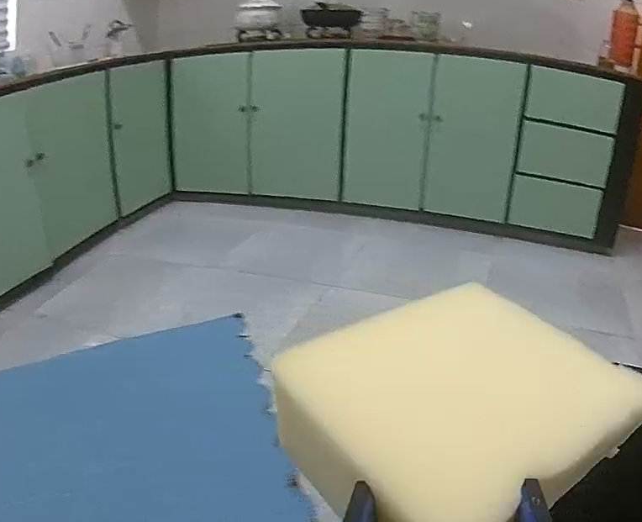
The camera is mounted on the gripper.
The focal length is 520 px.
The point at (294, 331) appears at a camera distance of 1.44 m.
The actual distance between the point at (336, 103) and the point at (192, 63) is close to 0.77 m.
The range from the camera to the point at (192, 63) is 2.29 m.
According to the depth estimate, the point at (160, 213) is 2.46 m from the camera.
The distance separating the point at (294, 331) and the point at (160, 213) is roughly 1.33 m.
